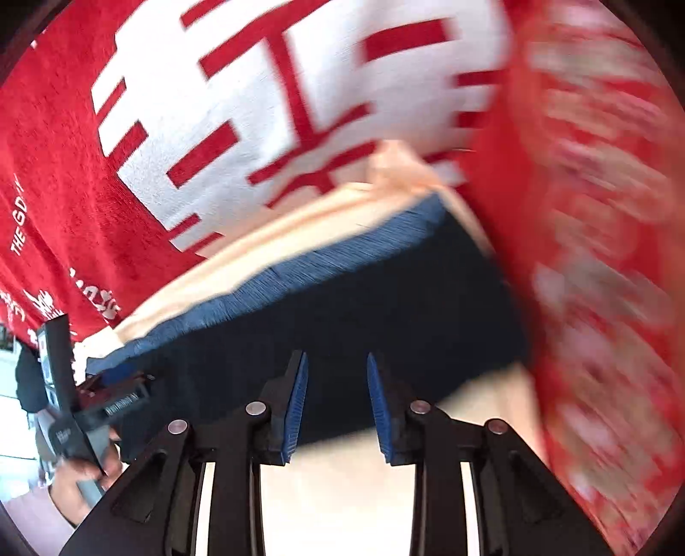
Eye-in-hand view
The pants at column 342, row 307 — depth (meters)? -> It's 0.192 m away.
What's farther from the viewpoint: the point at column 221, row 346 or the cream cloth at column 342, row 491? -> It's the point at column 221, row 346.
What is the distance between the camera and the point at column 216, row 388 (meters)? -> Approximately 0.224 m.
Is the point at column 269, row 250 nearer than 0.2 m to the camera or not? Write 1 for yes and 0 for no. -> 0
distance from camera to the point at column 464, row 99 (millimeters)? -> The camera is 138 mm from the point at column 464, row 99.
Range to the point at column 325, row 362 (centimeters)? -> The camera is 18.7 cm from the point at column 325, row 362.
